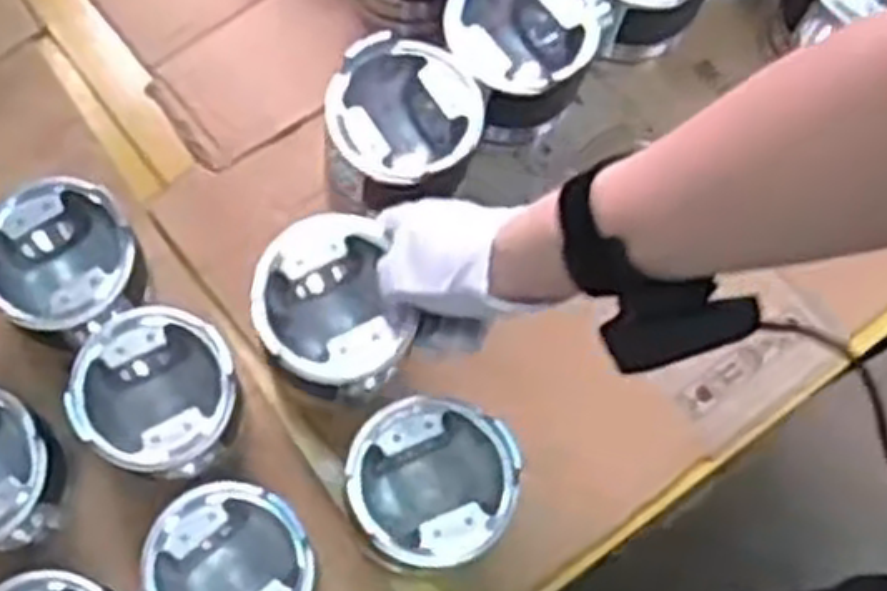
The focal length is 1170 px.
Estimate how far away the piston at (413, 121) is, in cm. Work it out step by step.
Edge pixels: (379, 32), (379, 212)
Actual size ≈ 12.0 cm
Size in pixels = 212 - 32 = 180 px
Distance = focal length · actual size / size in pixels = 1170 · 12.0 / 180 = 78.0 cm
